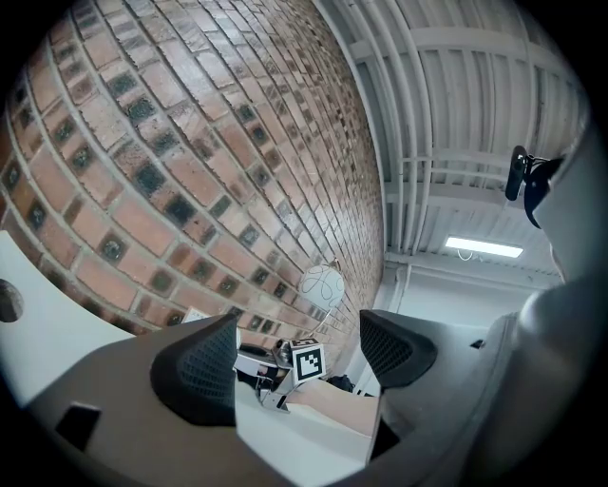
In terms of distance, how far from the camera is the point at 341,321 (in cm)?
102.2

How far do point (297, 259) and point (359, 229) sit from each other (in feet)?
2.154

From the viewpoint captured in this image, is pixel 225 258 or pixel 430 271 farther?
pixel 430 271

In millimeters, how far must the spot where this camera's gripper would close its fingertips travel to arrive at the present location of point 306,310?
527

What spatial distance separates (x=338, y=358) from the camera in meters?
1.284

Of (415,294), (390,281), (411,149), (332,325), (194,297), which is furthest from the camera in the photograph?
(390,281)

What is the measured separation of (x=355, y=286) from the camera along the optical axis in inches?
44.98

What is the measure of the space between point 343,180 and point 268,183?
45.9 cm

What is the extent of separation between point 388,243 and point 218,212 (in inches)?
122.61

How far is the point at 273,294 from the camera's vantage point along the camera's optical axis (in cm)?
41.2

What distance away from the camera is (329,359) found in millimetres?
1017

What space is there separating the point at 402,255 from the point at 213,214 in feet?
9.507

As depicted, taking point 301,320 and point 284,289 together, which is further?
point 301,320

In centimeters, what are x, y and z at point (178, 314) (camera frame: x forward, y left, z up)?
(21.5, 24.2, -14.9)

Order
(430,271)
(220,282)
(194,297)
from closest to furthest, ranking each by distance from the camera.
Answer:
(194,297), (220,282), (430,271)

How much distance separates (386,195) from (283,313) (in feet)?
6.542

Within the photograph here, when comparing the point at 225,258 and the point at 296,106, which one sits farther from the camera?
the point at 296,106

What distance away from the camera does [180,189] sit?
20.0 cm

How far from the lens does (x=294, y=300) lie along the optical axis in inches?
19.54

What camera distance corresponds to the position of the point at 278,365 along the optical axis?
199mm

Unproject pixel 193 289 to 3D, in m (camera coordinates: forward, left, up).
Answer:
(0.239, 0.212, -0.100)

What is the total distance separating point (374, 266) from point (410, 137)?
153.1 cm

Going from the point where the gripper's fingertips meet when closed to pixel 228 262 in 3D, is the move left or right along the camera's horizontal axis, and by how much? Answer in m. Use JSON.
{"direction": "left", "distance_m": 0.165}

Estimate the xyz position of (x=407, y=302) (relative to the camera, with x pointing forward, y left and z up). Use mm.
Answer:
(2248, -2070, -1223)

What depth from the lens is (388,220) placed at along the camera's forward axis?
7.485ft

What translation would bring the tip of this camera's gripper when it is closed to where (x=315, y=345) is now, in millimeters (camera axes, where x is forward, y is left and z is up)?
(121, -22, -146)

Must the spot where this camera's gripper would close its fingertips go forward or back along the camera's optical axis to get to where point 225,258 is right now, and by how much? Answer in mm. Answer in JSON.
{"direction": "forward", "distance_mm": 178}
